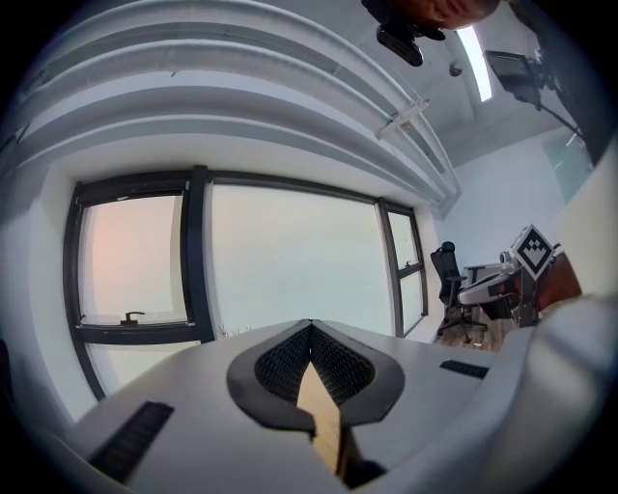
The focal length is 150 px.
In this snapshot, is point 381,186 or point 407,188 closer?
point 381,186

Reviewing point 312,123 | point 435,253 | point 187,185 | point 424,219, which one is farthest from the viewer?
point 424,219

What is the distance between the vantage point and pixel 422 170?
1.28m

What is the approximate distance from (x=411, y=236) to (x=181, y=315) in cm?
258.7

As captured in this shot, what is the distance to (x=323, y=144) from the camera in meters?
0.81

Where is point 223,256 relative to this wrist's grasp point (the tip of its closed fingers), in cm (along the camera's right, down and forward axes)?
(-49.1, -0.5, 64.8)

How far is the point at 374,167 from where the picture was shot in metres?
1.06

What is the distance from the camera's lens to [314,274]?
1.03 m

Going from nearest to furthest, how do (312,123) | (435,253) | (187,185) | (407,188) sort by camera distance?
(187,185), (312,123), (407,188), (435,253)

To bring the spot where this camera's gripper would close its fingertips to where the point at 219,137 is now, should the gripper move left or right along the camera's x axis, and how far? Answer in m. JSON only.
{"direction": "left", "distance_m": 0.417}

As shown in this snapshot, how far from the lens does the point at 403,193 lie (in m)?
1.40

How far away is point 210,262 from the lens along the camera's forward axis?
0.71m

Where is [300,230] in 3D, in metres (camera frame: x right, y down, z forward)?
(-0.059, -0.125, 1.026)

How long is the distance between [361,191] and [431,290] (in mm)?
1832

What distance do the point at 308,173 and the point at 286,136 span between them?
303mm

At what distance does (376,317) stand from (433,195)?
7.577 feet

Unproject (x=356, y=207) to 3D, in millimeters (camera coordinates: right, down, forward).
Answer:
(470, -393, 1373)

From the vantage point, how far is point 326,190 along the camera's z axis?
112.4cm

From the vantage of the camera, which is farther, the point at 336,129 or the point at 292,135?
the point at 336,129

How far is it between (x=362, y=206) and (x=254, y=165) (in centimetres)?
109.0

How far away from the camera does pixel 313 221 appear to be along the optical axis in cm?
108.9

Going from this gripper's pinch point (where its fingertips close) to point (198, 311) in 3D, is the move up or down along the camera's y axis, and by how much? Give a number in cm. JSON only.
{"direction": "down", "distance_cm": 25.6}

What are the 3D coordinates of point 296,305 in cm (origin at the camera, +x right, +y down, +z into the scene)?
(-8.0, 38.3, 92.8)

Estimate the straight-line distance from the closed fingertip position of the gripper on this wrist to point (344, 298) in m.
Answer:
1.12

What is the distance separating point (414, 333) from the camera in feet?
4.84

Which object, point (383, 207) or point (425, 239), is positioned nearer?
point (383, 207)

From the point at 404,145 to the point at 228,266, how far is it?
5.118 feet
